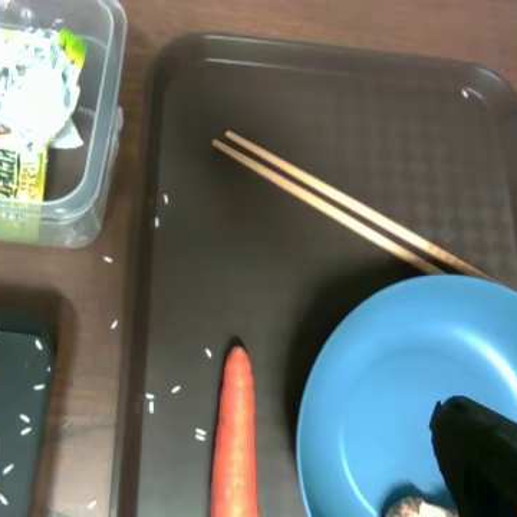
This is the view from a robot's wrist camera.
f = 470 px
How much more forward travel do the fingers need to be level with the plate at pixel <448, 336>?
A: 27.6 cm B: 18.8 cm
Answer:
B
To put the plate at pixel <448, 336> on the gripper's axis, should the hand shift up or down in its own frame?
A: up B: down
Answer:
B
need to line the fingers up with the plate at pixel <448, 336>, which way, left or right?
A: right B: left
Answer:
A
